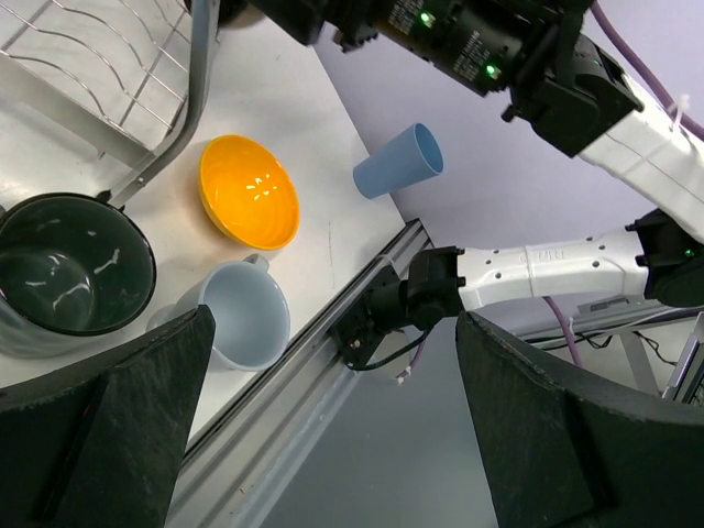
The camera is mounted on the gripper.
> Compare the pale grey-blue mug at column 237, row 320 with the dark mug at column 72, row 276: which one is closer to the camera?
dark mug
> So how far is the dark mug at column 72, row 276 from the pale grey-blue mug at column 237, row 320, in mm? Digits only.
129
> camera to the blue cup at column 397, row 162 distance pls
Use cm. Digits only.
64.8
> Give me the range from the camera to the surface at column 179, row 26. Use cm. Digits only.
50.1
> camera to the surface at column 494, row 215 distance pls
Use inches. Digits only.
30.5
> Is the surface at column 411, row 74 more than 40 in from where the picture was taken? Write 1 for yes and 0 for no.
0
